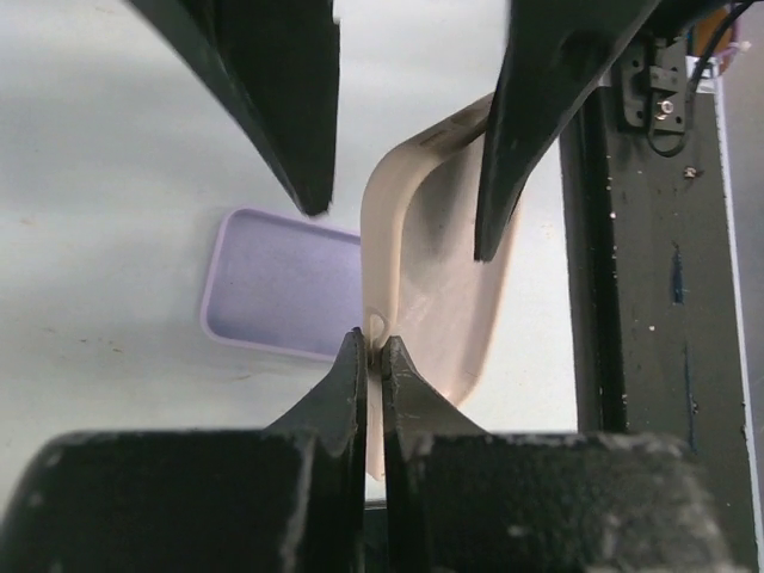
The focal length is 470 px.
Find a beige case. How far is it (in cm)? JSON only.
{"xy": [431, 297], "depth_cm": 16.0}
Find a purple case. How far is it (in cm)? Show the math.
Position in the image: (282, 291)
Edges: (273, 350), (301, 222)
Apparent size = √((301 − 273)² + (350 − 222)²) = 131 px
Actual size ≈ 7.4 cm
Distance = focal length × actual size ÷ apparent size = 470 × 7.4 ÷ 131 = 26.5 cm
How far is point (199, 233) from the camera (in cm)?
25.2
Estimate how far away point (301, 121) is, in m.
0.103
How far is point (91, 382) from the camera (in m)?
0.230
